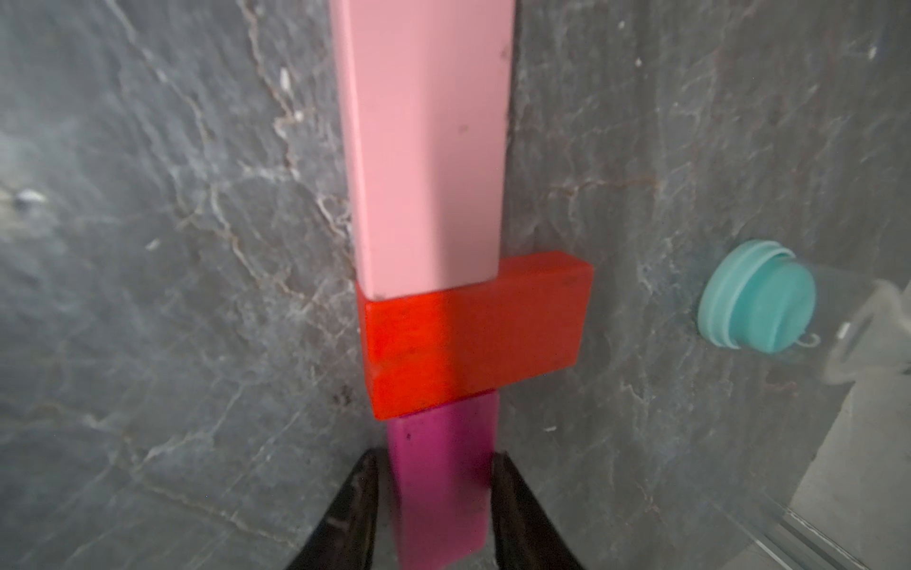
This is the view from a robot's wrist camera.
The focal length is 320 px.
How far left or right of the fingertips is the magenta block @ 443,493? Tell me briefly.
0.1 centimetres to the right, roughly.
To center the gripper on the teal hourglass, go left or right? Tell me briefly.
Looks like right.
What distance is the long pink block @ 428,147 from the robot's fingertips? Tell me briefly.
Around 8.3 centimetres, I'd say.
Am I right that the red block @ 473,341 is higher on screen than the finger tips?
Yes.
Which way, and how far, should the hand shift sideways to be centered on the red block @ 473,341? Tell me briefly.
Approximately 0.7 centimetres to the right.
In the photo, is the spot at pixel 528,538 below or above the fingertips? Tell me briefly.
The spot at pixel 528,538 appears below the fingertips in the photo.
